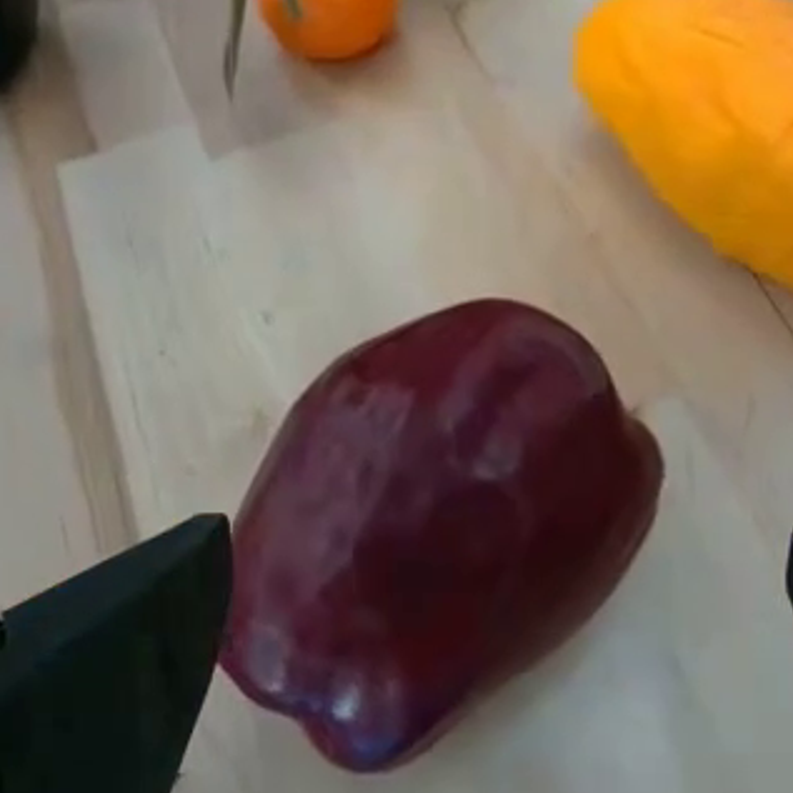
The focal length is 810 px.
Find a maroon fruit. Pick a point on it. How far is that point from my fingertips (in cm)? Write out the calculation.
Where the fingertips would meet: at (515, 552), depth ~ 11.0 cm
Maroon fruit: at (446, 514), depth ~ 12.7 cm
Ahead = object depth - fingertip depth = 12.7 - 11.0 = 1.7 cm
Right of the fingertips ~ -0.9 cm
Down from the fingertips ~ -0.3 cm
Distance = sqrt(ahead**2 + right**2 + down**2) = sqrt(1.7**2 + (-0.9)**2 + (-0.3)**2) = 1.9 cm
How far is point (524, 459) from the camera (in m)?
0.128
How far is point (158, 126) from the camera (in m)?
0.249
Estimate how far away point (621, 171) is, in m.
0.227
